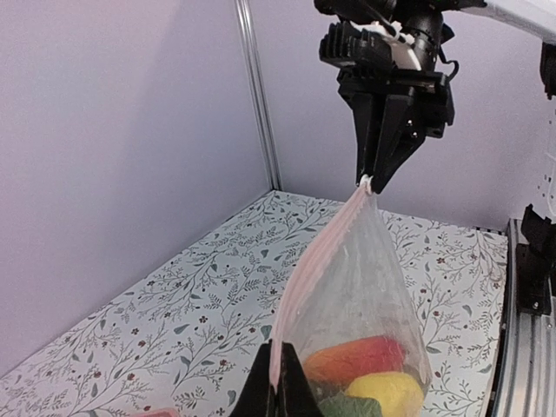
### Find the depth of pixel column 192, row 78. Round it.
0.69 m or so.

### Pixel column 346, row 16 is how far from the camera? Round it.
Approximately 0.23 m.

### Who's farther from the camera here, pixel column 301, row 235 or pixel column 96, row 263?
Pixel column 301, row 235 is more distant.

